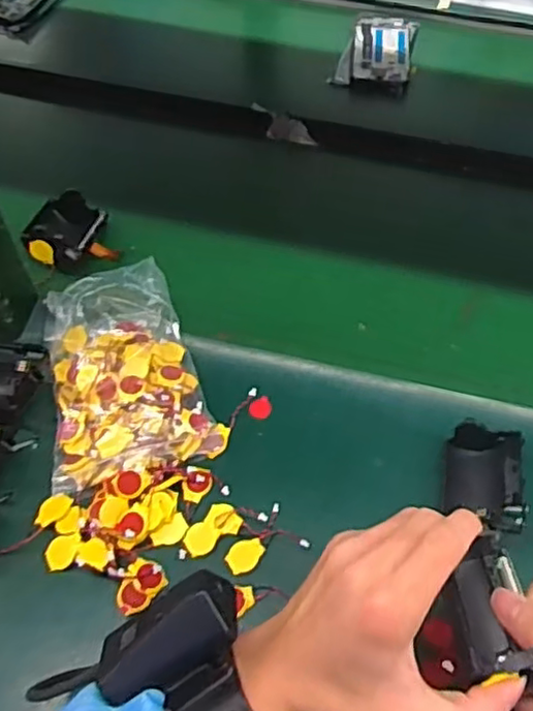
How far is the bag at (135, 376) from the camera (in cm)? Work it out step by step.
Edges: (96, 273), (149, 469)
Actual size ~ 15.0 cm
Apparent size = sqrt((149 - 96)**2 + (469 - 273)**2) = 203 px
Focal length ~ 660 px
Depth = focal length * actual size / apparent size = 660 * 15.0 / 203 = 48.8 cm
